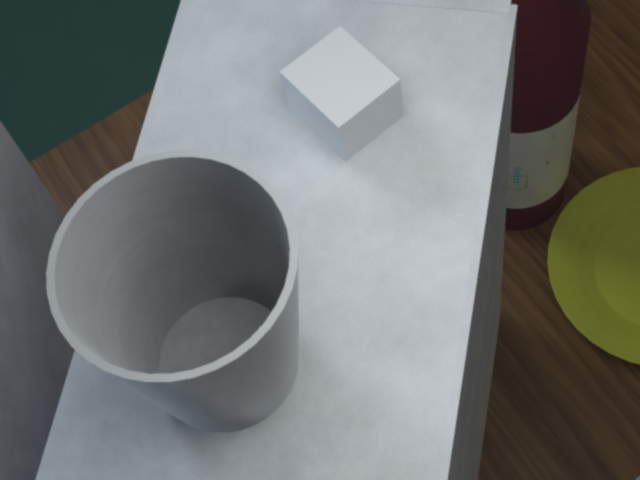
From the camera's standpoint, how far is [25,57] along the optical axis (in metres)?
2.016

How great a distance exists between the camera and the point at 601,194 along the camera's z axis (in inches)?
37.14

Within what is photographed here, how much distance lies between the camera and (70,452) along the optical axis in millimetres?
487

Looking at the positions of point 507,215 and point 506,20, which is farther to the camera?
point 507,215

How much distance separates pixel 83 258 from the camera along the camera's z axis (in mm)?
430

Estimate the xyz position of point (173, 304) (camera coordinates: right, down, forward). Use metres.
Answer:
(-0.064, 0.028, 0.496)

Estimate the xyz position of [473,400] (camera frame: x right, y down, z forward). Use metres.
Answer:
(0.083, 0.087, 0.617)

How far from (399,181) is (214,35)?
0.129 metres

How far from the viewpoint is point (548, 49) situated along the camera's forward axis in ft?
2.432

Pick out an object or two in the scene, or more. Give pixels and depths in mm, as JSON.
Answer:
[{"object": "block", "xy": [343, 93], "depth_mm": 516}]

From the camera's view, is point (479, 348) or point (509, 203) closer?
point (479, 348)

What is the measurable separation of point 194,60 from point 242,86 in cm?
3.1

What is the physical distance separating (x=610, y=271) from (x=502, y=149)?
0.367 m

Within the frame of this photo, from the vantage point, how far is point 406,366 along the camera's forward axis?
48.6cm

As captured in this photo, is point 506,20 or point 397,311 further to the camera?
point 506,20

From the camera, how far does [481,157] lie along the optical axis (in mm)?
528

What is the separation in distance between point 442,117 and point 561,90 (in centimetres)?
26.8

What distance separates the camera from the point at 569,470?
33.89 inches
